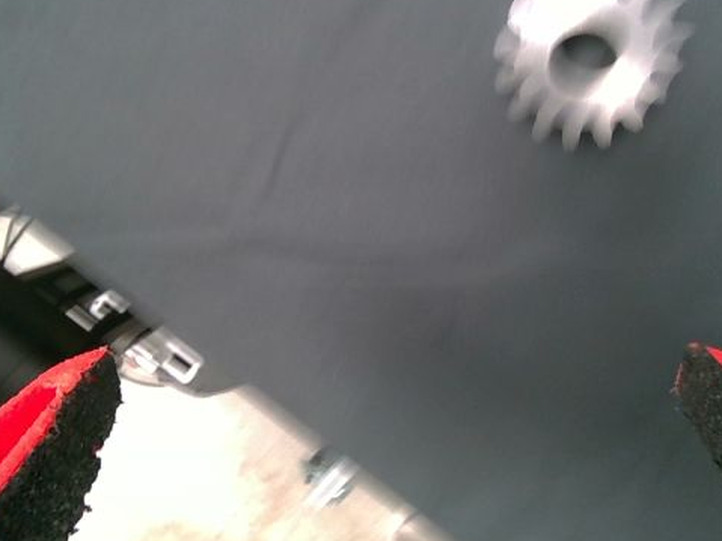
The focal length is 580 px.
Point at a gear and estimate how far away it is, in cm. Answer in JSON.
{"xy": [591, 38], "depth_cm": 15.6}
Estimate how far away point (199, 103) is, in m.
0.196
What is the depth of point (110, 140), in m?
0.211
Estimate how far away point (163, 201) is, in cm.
21.4
